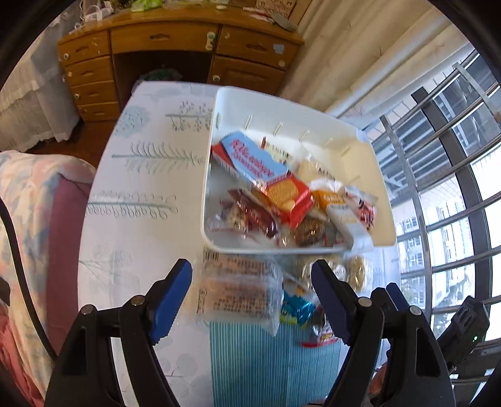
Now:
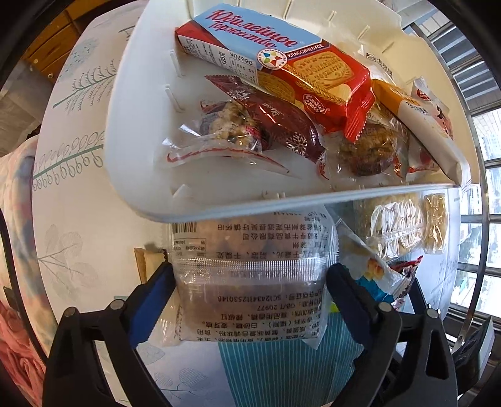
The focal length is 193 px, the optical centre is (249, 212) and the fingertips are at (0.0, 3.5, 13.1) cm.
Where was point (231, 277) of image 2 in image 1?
[231, 279]
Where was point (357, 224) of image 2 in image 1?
[294, 271]
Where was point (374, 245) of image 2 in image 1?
[304, 283]
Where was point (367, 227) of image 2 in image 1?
[300, 273]
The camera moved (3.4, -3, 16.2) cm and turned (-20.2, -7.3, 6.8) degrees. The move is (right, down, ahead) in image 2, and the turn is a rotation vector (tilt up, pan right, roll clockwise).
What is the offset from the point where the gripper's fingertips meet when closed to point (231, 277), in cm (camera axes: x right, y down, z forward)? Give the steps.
Same point in image 1: (231, 279)
Lens distortion: too large to triangulate
Depth ≈ 9.2 cm
Right of the camera = (x - centre x) · depth / focal length = (231 - 249) · 9.2 / 193 = -0.9 cm
Down from the camera = (y - centre y) · depth / focal length = (277 - 212) · 9.2 / 193 = 3.1 cm
From the fingertips = (right, down, depth) - fingertips = (-0.9, 3.1, 9.2) - (0.0, 3.5, 13.1) = (-0.9, -0.4, -3.9) cm
Between the fingers? maybe
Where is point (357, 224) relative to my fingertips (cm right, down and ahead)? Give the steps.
Same point in image 1: (294, 271)
Lens distortion: too large to triangulate
Depth ≈ 11.8 cm
Right of the camera ≈ 7.4 cm
Down from the camera ≈ 0.8 cm
From the fingertips = (right, down, depth) - fingertips = (7.4, 0.8, 11.8) - (0.0, 3.5, 13.1) = (7.4, -2.7, -1.3) cm
Between the fingers? no
